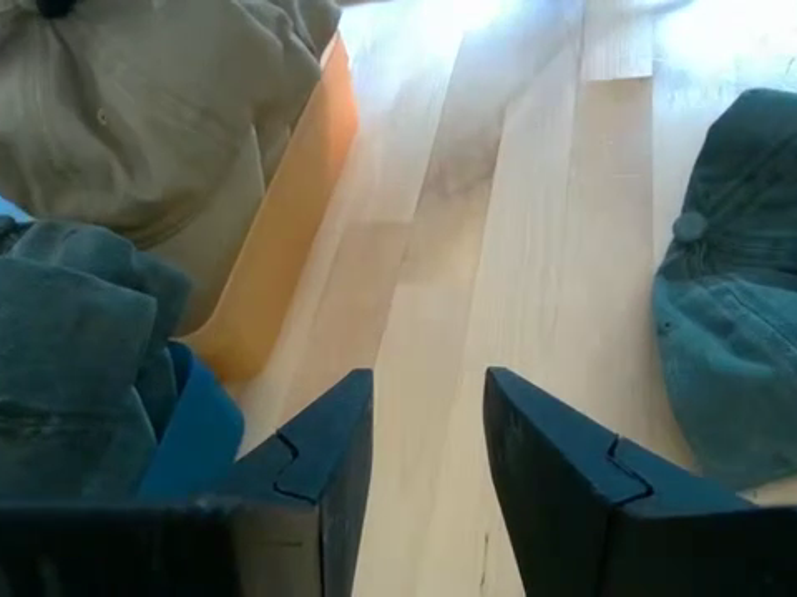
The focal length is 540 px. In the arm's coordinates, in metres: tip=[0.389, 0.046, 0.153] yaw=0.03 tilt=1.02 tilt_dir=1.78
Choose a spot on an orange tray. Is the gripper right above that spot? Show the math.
Orange tray: pixel (234, 339)
Where the gripper would land: (504, 558)
Error right in the image ≈ -0.124 m
Error up in the image ≈ 0.106 m
Image right, in the arm's axes = (cos(yaw), sin(yaw)) = (cos(0.03), sin(0.03)) = (1.000, 0.030)
Image up, in the arm's axes = (-sin(yaw), cos(yaw)) = (-0.030, 1.000)
Move = error right · image right + error up · image up = -0.124 · (1.000, 0.030) + 0.106 · (-0.030, 1.000) = (-0.127, 0.102) m
Goal = tip + move = (0.389, 0.046) + (-0.127, 0.102) = (0.262, 0.148) m
Distance to move = √((-0.127)² + 0.102²) = 0.163 m
Lined up (within 0.02 m)? 0.163 ≥ 0.02, so no
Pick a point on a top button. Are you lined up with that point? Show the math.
Top button: pixel (689, 226)
Where the gripper would land: (504, 558)
Error right in the image ≈ 0.115 m
Error up in the image ≈ 0.144 m
Image right, in the arm's axes = (cos(yaw), sin(yaw)) = (cos(0.03), sin(0.03)) = (1.000, 0.030)
Image up, in the arm's axes = (-sin(yaw), cos(yaw)) = (-0.030, 1.000)
Move = error right · image right + error up · image up = 0.115 · (1.000, 0.030) + 0.144 · (-0.030, 1.000) = (0.111, 0.147) m
Goal = tip + move = (0.389, 0.046) + (0.111, 0.147) = (0.500, 0.193) m
Distance to move = √(0.111² + 0.147²) = 0.184 m
Lined up (within 0.02 m)? 0.184 ≥ 0.02, so no
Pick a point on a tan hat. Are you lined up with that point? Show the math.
Tan hat: pixel (113, 110)
Where the gripper would land: (504, 558)
Error right in the image ≈ -0.159 m
Error up in the image ≈ 0.195 m
Image right, in the arm's axes = (cos(yaw), sin(yaw)) = (cos(0.03), sin(0.03)) = (1.000, 0.030)
Image up, in the arm's axes = (-sin(yaw), cos(yaw)) = (-0.030, 1.000)
Move = error right · image right + error up · image up = -0.159 · (1.000, 0.030) + 0.195 · (-0.030, 1.000) = (-0.165, 0.190) m
Goal = tip + move = (0.389, 0.046) + (-0.165, 0.190) = (0.224, 0.236) m
Distance to move = √((-0.165)² + 0.190²) = 0.252 m
Lined up (within 0.02 m)? 0.252 ≥ 0.02, so no
